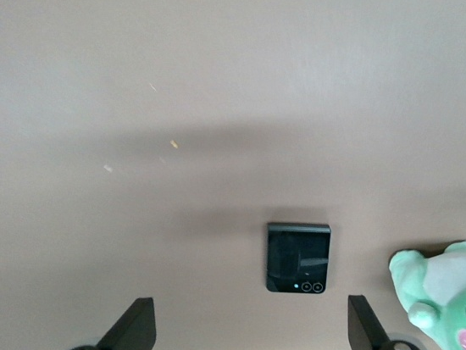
Query: Please report the left/right offset of the phone from the gripper. Measure in cm. A rough figure will do.
Result: right 4
